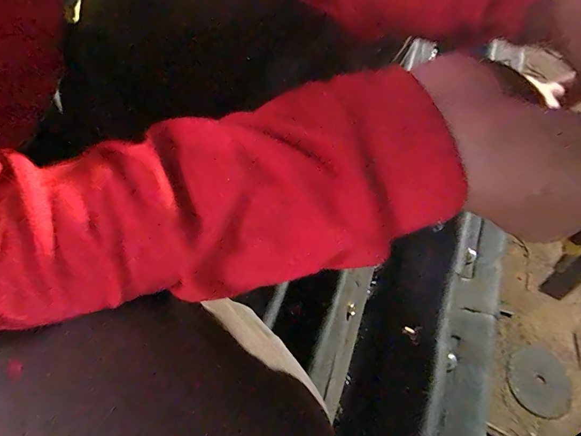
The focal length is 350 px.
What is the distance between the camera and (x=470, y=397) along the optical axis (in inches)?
12.10

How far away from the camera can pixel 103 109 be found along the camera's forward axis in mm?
313

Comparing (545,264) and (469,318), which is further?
(545,264)

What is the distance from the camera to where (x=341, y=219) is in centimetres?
12.8

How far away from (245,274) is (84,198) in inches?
2.90

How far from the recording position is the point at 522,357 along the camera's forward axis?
59.8cm

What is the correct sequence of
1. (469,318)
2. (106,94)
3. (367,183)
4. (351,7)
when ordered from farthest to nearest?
1. (469,318)
2. (106,94)
3. (351,7)
4. (367,183)

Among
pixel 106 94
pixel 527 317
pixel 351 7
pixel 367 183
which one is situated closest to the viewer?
pixel 367 183

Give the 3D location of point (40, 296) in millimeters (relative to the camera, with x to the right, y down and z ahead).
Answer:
(-106, 33, 139)

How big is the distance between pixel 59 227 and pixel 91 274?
23mm

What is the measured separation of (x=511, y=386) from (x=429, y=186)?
611 millimetres

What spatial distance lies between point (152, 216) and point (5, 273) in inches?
2.64

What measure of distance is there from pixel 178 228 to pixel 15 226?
7.1 centimetres

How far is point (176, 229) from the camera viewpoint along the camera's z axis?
0.133 m

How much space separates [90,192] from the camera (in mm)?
139

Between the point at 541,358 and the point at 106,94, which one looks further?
the point at 541,358

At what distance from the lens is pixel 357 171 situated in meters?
0.123

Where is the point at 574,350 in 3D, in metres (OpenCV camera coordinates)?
(0.478, 0.224, 0.615)

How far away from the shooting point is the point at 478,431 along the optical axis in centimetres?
29.8

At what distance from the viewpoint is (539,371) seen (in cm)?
59.3

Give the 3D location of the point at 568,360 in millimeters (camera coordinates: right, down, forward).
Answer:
(463, 238, 608)

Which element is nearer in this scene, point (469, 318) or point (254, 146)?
point (254, 146)

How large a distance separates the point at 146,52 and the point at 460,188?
0.300 metres
